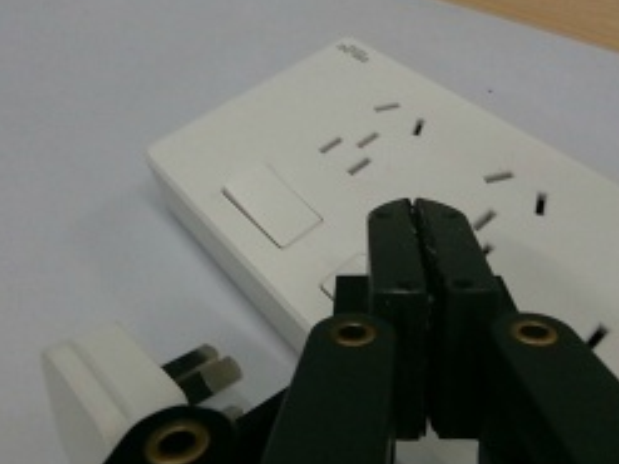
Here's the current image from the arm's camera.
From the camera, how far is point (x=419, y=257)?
About 8.5 centimeters.
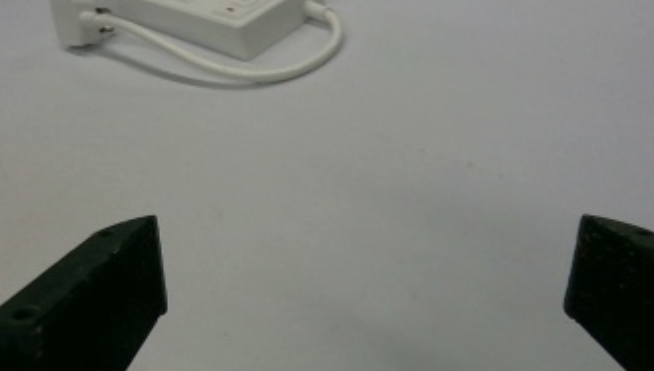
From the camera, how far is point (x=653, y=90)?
About 22.6 centimeters.
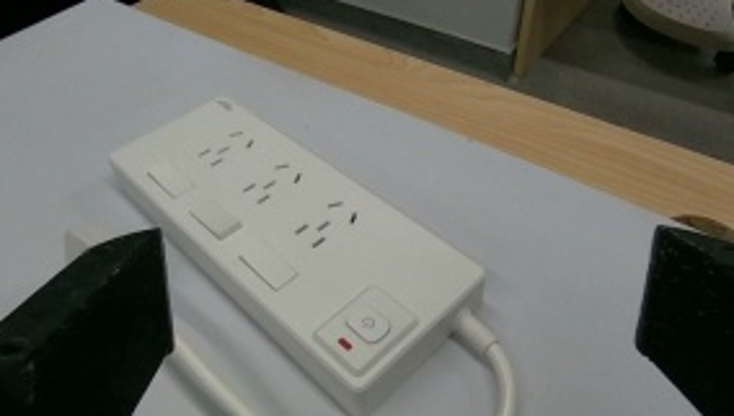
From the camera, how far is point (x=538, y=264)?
About 29.5 centimeters.
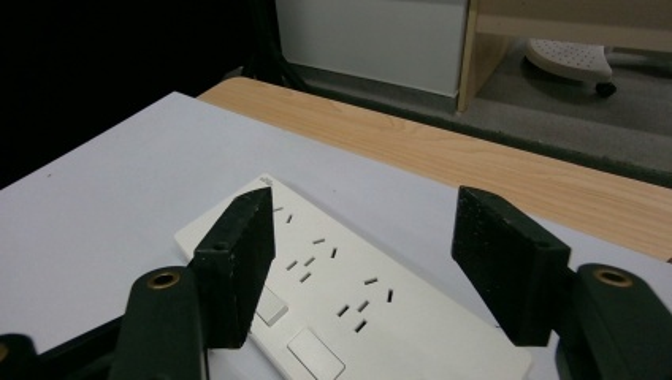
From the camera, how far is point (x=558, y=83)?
About 146.4 centimeters.
